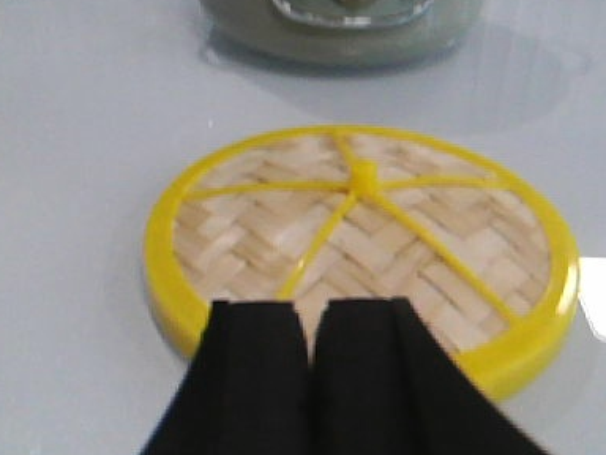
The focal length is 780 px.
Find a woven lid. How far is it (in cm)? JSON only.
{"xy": [316, 214], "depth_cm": 38.1}
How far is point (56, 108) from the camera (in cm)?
55.1
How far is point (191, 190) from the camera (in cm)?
42.4
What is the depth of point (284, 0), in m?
0.564
